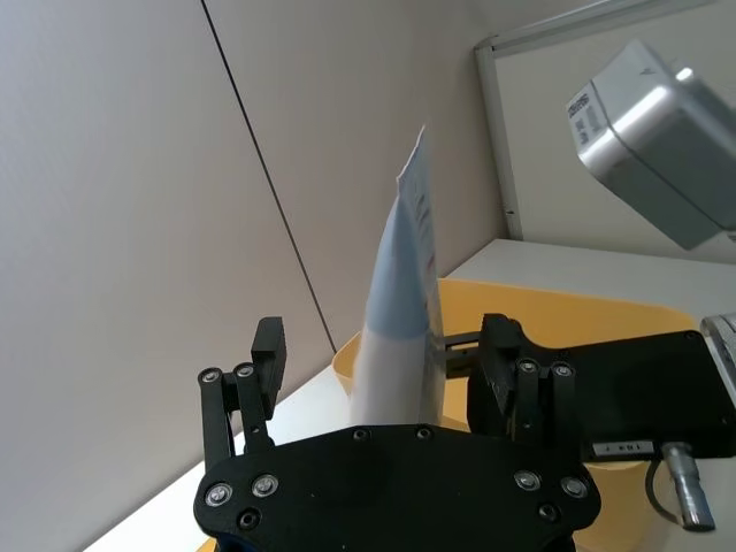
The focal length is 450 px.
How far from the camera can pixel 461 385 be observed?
57.0cm

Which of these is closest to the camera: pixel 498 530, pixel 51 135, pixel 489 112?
pixel 498 530

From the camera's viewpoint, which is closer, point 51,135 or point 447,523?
point 447,523

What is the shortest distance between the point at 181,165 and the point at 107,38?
129 millimetres

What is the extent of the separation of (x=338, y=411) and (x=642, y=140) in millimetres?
541

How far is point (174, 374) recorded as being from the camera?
0.543 metres

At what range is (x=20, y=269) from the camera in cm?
41.3

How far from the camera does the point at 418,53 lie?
0.680 m

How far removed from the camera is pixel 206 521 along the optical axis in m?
0.100

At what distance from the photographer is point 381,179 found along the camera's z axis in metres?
0.693

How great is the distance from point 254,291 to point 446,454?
52.0 centimetres

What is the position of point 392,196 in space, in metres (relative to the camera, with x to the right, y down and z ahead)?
(0.041, -0.129, 0.717)

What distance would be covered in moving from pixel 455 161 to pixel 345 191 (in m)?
0.257

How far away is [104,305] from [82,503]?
220 millimetres

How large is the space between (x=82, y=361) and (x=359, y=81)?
0.483m

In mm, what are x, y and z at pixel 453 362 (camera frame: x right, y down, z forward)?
(41, 41, 215)

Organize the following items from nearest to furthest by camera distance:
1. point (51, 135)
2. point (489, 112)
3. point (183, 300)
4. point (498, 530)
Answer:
point (498, 530)
point (51, 135)
point (183, 300)
point (489, 112)

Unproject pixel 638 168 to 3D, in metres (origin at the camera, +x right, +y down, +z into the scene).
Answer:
(0.070, -0.028, 0.115)

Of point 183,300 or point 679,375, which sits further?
point 183,300

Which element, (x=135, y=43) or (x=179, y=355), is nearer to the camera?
(x=135, y=43)

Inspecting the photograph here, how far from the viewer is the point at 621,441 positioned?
0.505ft

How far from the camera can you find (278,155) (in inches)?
22.17

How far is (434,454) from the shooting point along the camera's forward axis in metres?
0.113
